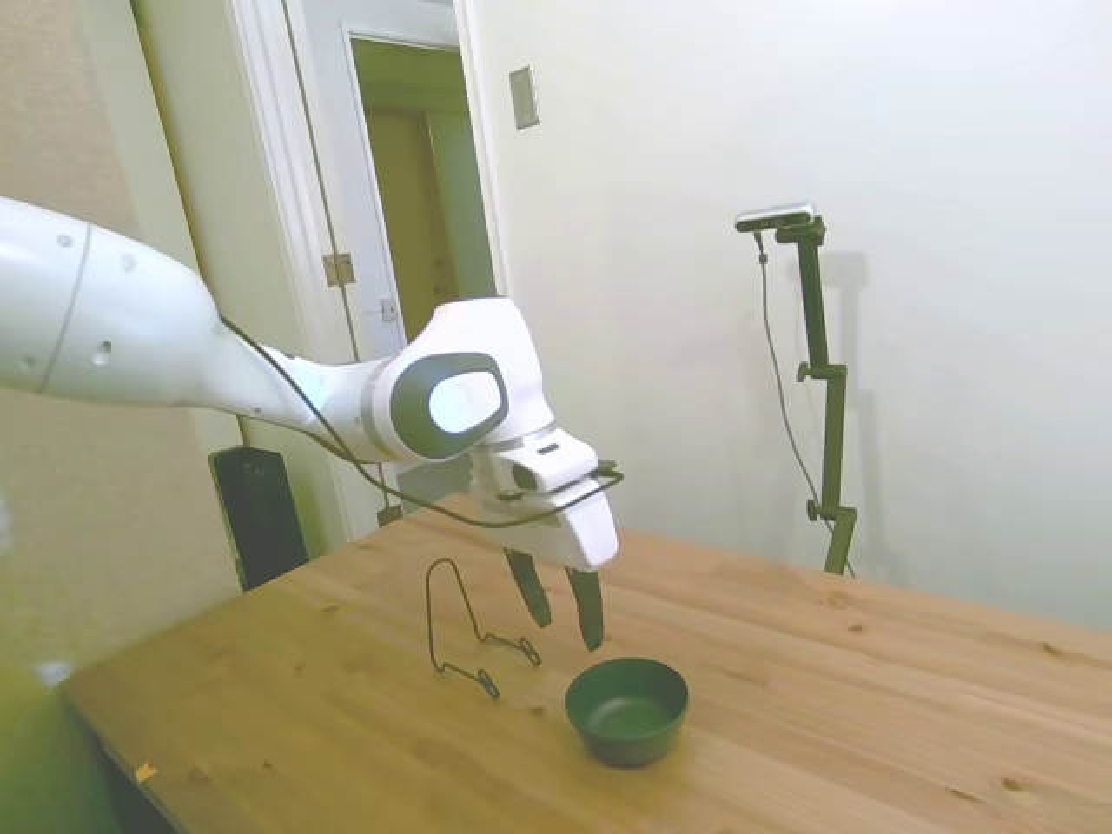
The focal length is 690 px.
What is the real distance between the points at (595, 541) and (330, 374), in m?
0.281
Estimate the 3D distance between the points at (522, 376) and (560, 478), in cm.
10.0
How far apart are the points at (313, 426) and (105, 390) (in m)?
0.209
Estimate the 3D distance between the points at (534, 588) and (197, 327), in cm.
42.8
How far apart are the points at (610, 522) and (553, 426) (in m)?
0.106
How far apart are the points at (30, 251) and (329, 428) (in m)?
0.277
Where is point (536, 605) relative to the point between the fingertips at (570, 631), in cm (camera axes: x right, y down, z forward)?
-3.6, -2.0, 2.4
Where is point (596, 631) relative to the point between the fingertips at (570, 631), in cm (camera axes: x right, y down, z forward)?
2.4, -1.3, -4.3
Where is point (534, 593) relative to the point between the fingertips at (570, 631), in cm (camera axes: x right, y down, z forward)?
-3.8, -3.3, 2.3
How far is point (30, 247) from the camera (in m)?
0.375
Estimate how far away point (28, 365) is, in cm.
38.8
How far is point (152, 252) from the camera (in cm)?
43.0
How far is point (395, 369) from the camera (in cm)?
55.8
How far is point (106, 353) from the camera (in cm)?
40.1
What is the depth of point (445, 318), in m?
0.602
